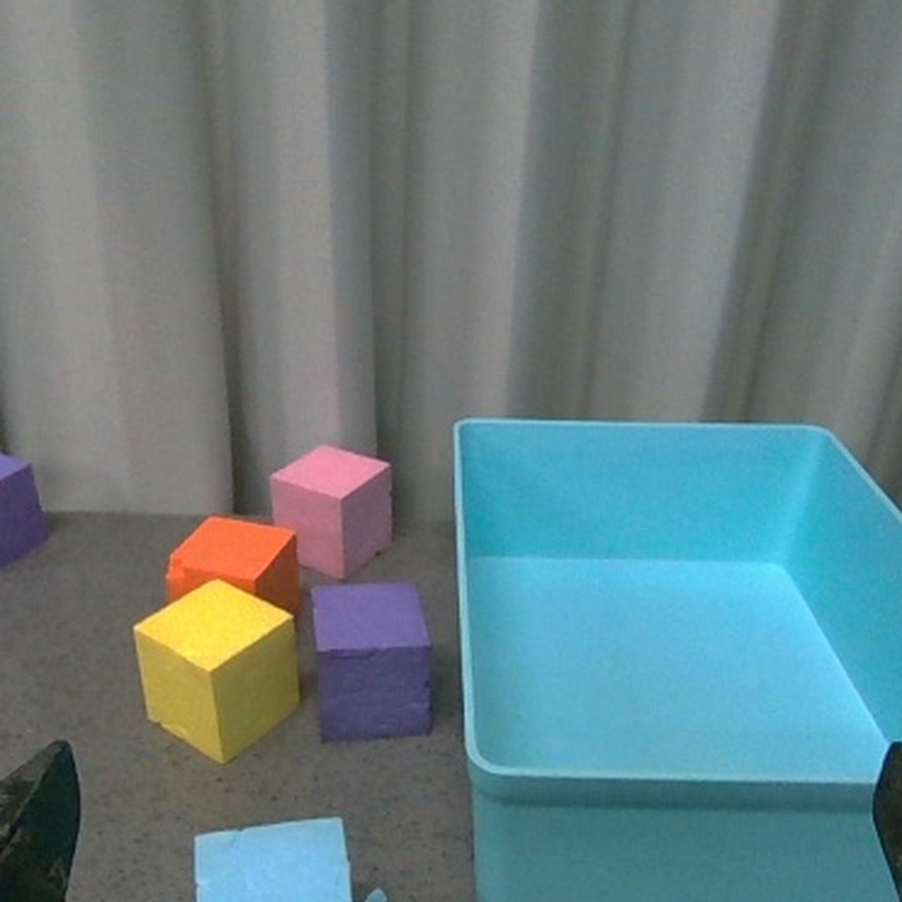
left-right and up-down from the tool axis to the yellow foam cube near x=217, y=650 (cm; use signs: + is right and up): -9, -21
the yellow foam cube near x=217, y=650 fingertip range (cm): 39
